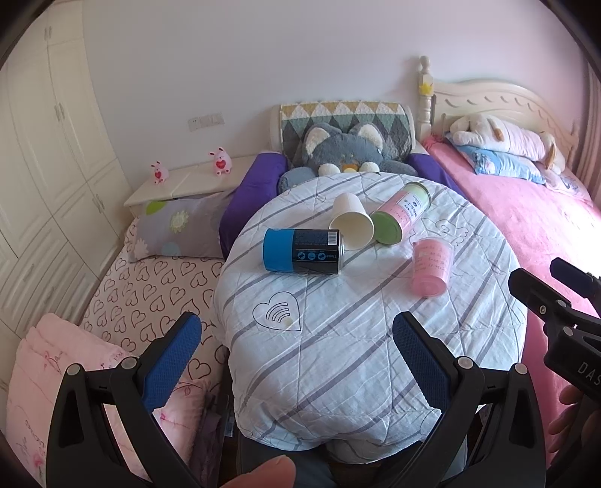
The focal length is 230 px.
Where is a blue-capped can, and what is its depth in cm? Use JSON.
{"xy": [289, 249], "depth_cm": 32.5}
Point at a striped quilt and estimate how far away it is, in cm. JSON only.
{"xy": [324, 375], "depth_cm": 24.1}
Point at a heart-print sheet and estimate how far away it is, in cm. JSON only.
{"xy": [141, 298], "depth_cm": 90.9}
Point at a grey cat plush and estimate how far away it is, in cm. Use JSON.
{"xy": [330, 151], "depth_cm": 97.7}
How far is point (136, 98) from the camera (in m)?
1.11
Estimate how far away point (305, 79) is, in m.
1.03
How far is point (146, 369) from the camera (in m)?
0.06
